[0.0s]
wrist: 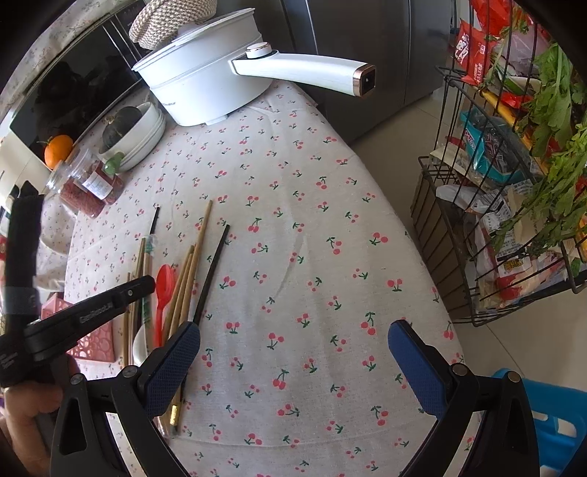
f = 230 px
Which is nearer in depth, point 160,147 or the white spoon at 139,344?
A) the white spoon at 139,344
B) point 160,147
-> A
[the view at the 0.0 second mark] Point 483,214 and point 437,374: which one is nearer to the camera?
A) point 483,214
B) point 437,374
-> B
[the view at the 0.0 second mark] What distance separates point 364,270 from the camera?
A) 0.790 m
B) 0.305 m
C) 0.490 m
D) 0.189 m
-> D
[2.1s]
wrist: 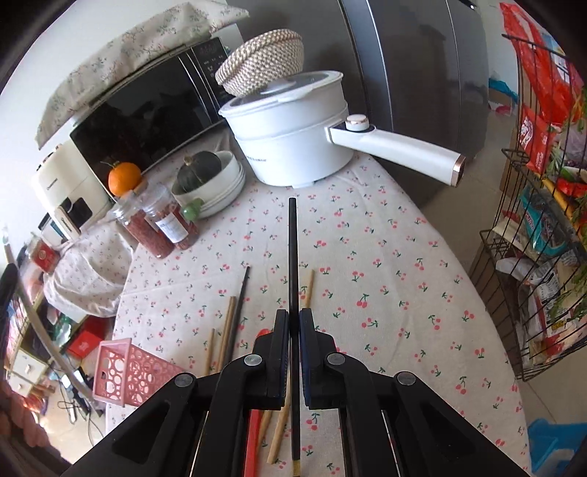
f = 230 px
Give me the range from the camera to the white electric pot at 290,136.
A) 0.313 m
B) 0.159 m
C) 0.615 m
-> A
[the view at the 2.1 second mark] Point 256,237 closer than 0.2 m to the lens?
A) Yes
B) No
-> B
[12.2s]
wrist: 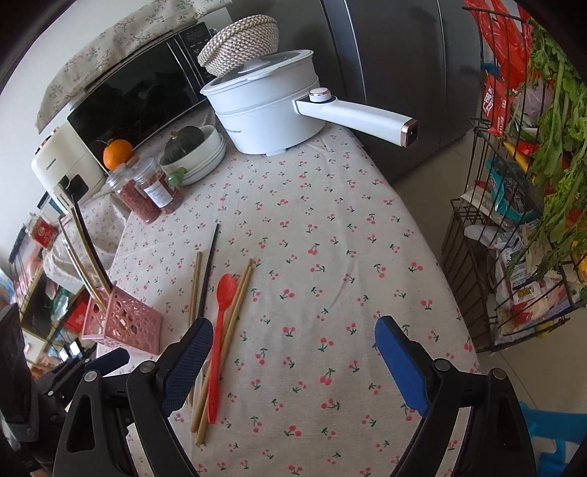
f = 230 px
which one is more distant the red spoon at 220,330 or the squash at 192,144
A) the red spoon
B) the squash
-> B
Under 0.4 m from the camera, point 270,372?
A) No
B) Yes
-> B
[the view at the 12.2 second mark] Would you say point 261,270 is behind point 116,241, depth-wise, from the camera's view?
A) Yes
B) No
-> B
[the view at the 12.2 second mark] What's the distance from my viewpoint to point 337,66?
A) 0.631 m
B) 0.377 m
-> B
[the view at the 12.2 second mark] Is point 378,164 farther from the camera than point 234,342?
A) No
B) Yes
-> B
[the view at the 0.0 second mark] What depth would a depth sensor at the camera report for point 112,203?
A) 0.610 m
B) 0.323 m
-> B
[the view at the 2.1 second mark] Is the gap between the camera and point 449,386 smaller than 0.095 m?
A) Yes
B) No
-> B
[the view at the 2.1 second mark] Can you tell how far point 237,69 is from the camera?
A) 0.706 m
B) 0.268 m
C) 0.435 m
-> B
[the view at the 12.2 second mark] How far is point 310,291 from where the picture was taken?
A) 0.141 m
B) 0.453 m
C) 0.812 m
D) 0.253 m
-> D
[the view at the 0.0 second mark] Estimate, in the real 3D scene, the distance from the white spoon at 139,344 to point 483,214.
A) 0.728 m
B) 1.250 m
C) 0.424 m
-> C
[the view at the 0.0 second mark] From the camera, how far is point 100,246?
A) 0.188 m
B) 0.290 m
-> B
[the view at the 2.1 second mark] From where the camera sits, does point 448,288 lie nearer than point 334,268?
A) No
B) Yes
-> B
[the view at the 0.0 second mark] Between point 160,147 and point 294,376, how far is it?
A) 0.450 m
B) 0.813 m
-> A
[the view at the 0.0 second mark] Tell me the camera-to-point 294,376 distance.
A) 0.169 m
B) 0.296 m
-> A
